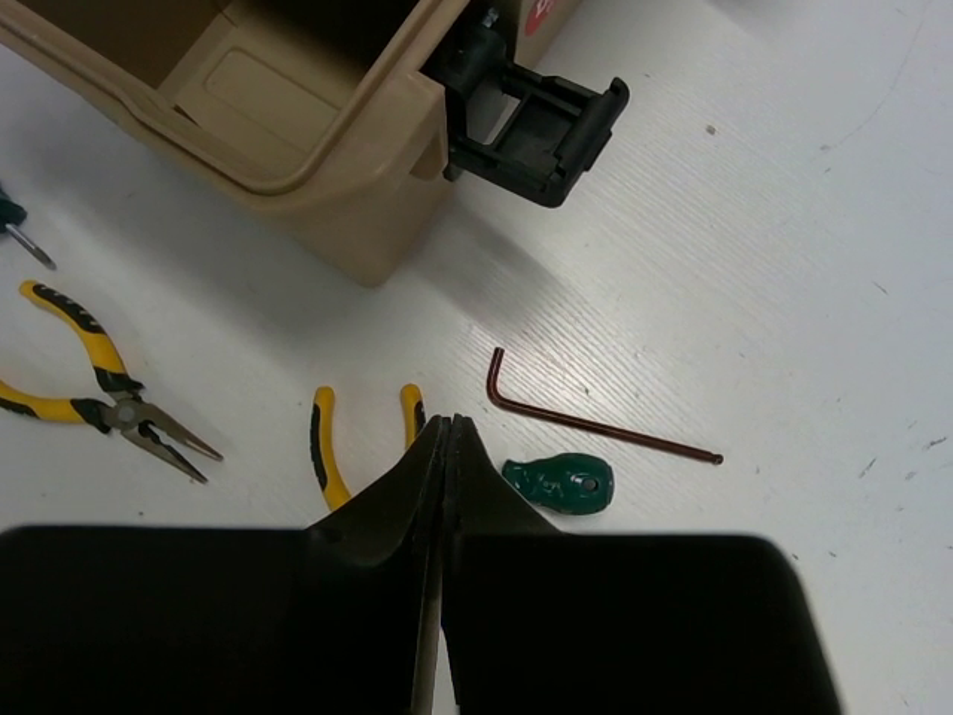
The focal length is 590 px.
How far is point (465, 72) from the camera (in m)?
0.213
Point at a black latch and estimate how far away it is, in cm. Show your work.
Pixel: (557, 133)
Edges: (431, 77), (595, 159)
Apparent span = sqrt((595 - 431)^2 + (159 - 77)^2) = 183 px
Physical span ≈ 6.7 cm
Depth = focal length * physical span / apparent span = 590 * 6.7 / 183 = 21.6 cm
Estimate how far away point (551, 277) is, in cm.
36.1
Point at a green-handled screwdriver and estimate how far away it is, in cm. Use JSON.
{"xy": [11, 212], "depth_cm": 36.2}
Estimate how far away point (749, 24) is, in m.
0.387
